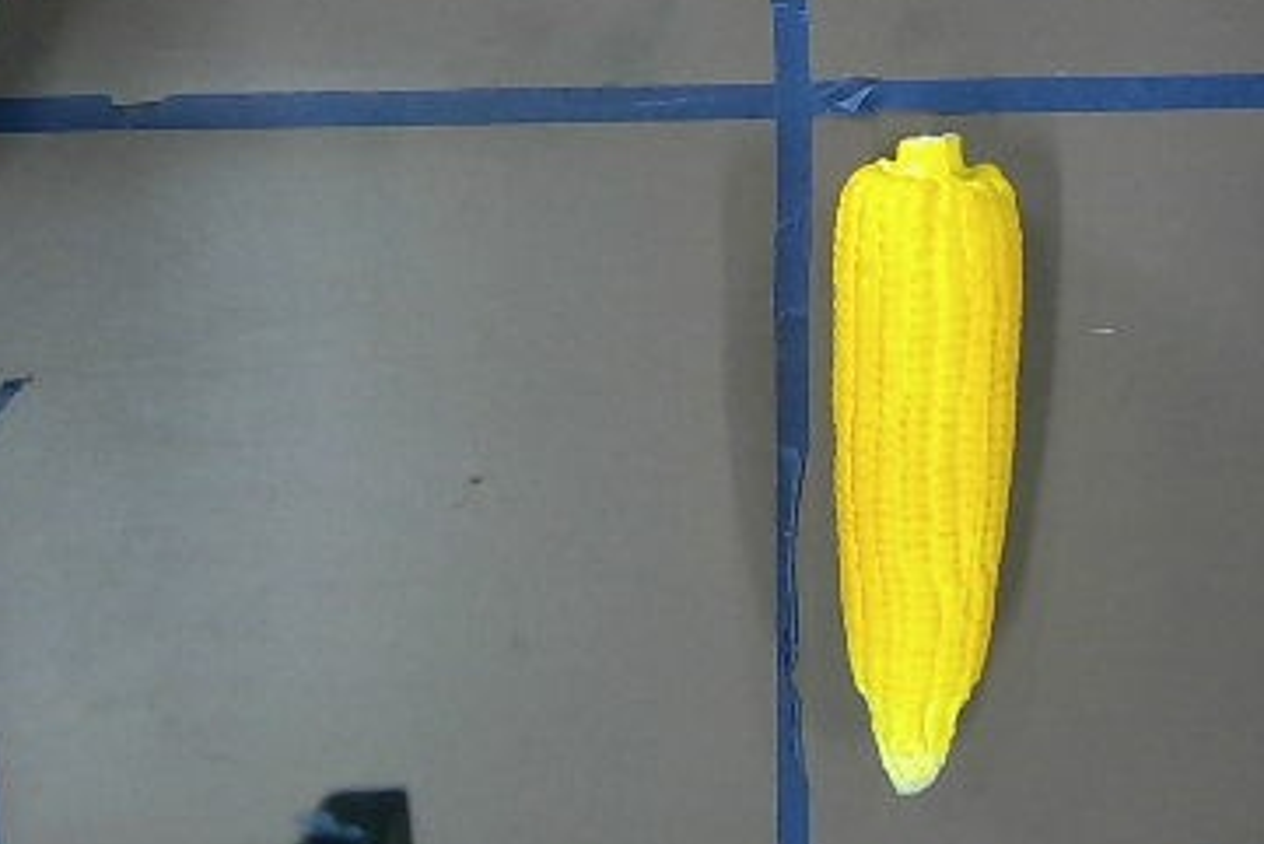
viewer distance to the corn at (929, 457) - 43.4 cm
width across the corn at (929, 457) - 4.9 cm
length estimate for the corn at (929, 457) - 19.0 cm
